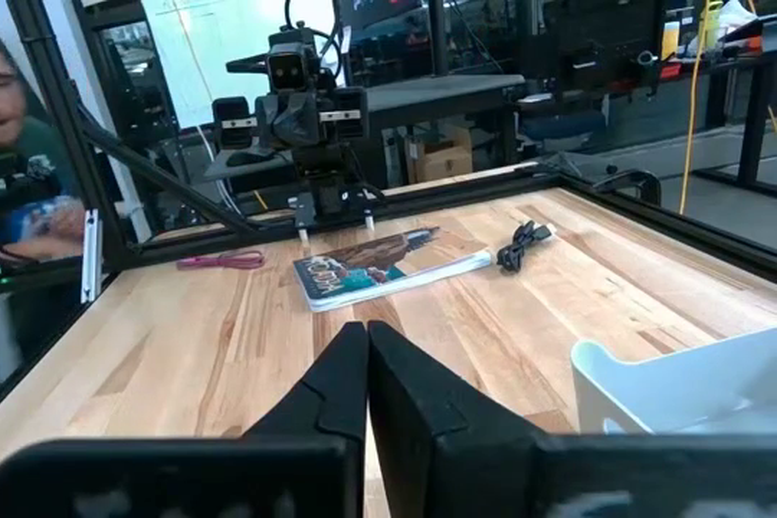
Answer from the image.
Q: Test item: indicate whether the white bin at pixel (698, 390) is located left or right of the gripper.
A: right
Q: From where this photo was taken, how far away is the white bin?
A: approximately 270 mm
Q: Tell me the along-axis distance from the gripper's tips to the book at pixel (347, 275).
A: approximately 416 mm
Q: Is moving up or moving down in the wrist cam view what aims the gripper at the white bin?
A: down
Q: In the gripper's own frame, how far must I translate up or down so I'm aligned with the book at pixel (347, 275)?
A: 158 mm down
